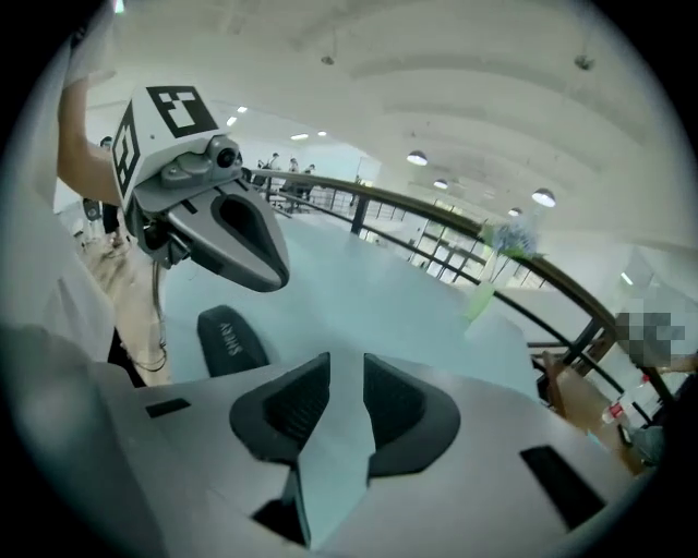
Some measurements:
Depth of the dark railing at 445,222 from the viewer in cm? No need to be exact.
65

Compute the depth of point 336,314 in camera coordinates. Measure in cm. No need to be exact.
32

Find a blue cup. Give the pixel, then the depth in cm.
Not visible

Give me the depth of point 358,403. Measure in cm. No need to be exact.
18

